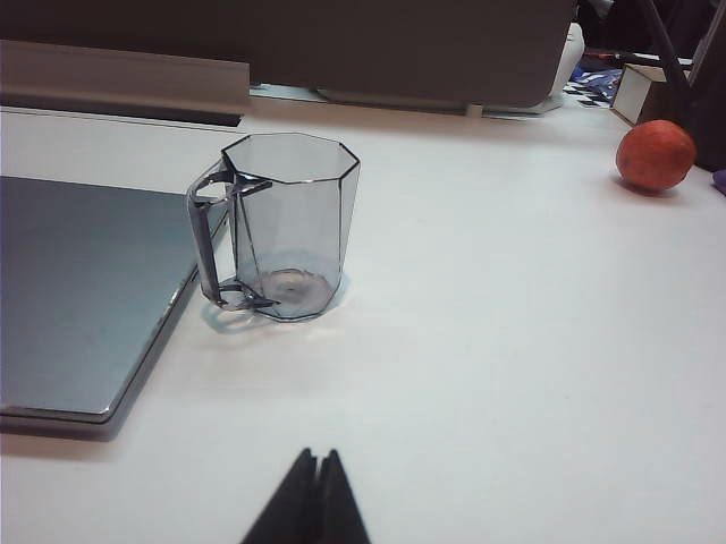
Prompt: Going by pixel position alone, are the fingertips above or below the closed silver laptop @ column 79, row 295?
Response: below

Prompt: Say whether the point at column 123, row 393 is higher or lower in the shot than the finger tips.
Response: higher

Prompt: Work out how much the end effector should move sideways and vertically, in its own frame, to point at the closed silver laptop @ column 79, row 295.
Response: left: 17 cm, down: 9 cm

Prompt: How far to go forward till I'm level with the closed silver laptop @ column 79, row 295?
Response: 19 cm

